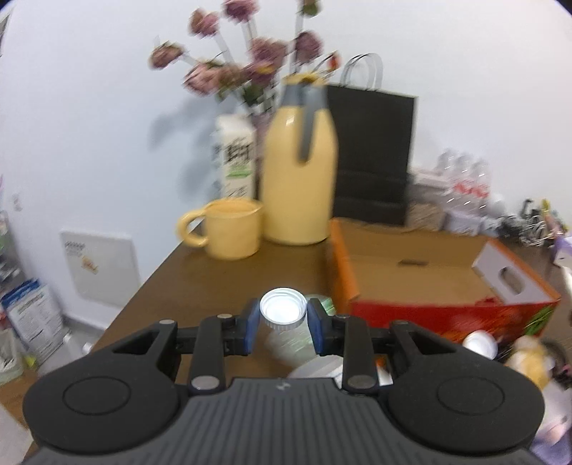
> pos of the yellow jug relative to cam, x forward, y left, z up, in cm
(44.8, -2.5, 11.4)
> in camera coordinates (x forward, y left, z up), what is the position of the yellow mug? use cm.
(41.5, 8.7, 1.5)
